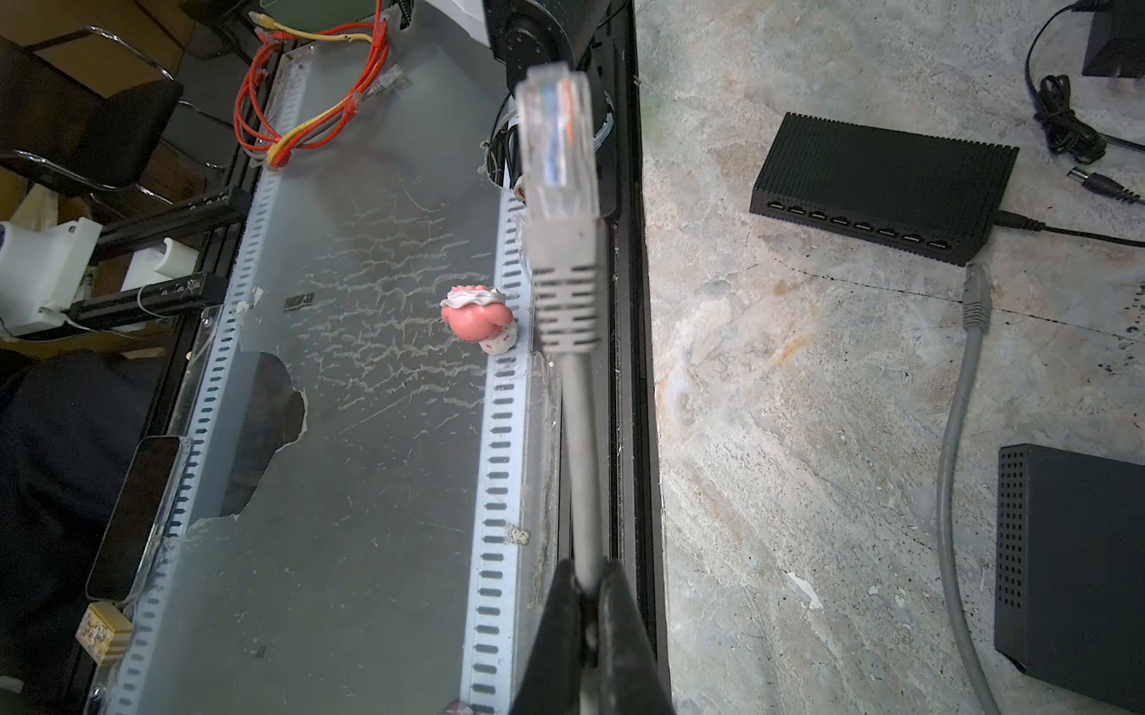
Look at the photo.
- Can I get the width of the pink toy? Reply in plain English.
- Around 4.4 cm across.
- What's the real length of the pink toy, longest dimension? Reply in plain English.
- I make the pink toy about 6.2 cm.
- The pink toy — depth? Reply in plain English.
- Somewhere near 29.8 cm.
